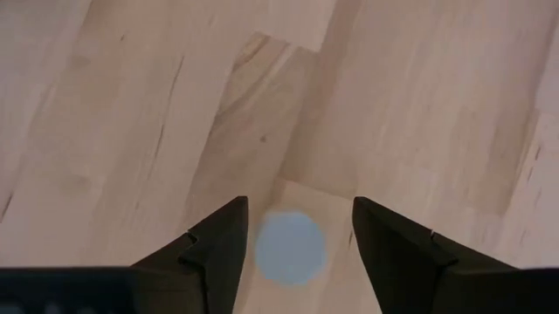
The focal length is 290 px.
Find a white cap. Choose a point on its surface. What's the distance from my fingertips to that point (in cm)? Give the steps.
Where the fingertips would meet: at (304, 206), depth ≈ 10.9 cm
White cap: at (291, 247), depth ≈ 14.9 cm
Ahead = object depth - fingertip depth = 14.9 - 10.9 = 4.0 cm
Right of the fingertips ≈ -0.3 cm
Down from the fingertips ≈ 2.8 cm
Distance = sqrt(ahead^2 + right^2 + down^2) = sqrt(4.0^2 + (-0.3)^2 + 2.8^2) = 4.9 cm
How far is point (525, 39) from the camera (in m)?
0.170
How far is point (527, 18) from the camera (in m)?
0.173
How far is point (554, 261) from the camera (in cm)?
15.9
